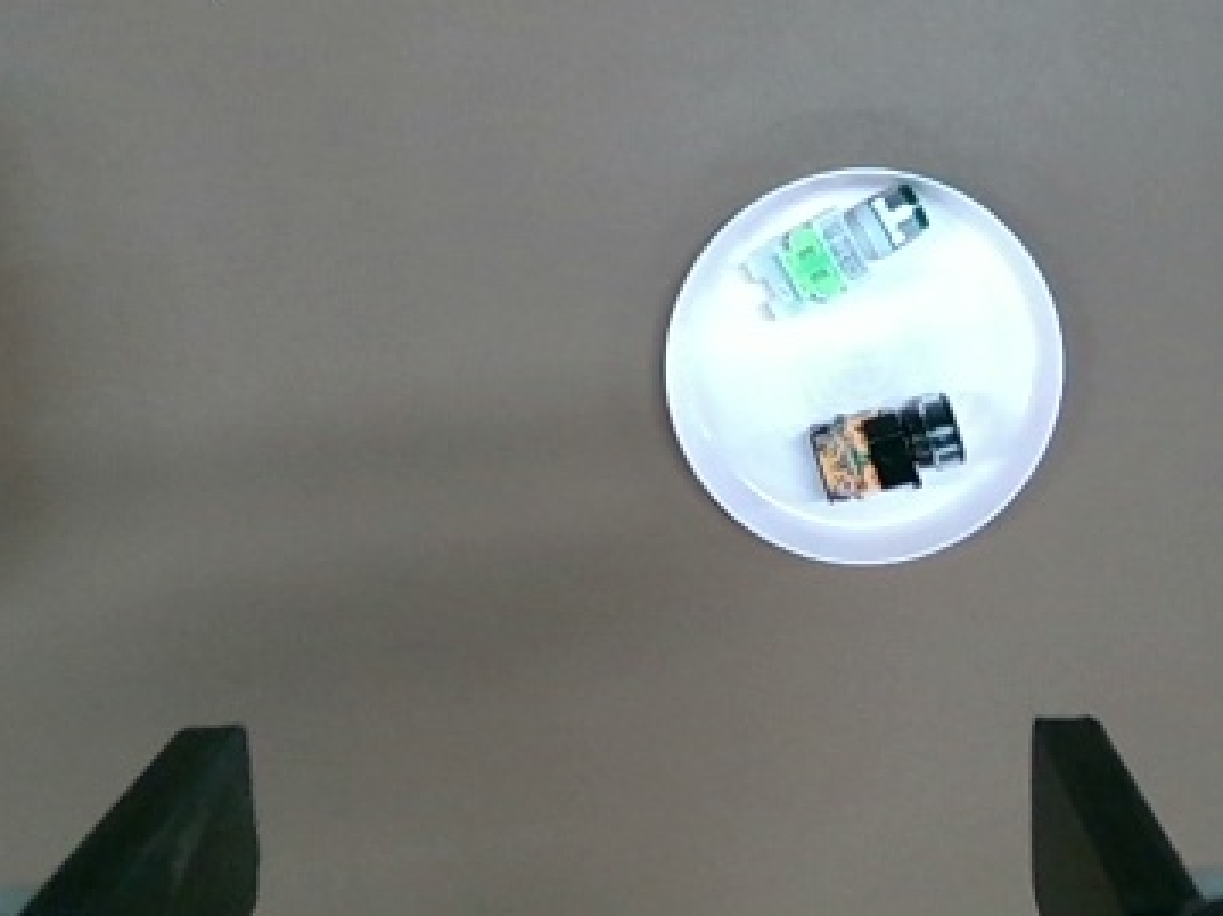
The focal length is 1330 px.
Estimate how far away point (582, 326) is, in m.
0.63
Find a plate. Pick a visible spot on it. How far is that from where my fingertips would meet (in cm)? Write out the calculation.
Where the fingertips would meet: at (641, 746), depth ≈ 16.4 cm
Plate: at (951, 312), depth ≈ 62.5 cm
Ahead = object depth - fingertip depth = 62.5 - 16.4 = 46.1 cm
Right of the fingertips ≈ 11.6 cm
Down from the fingertips ≈ -3.7 cm
Straight-line distance = √(ahead² + right² + down²) = √(46.1² + 11.6² + (-3.7)²) = 47.7 cm
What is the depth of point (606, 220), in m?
0.62
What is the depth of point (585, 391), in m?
0.63
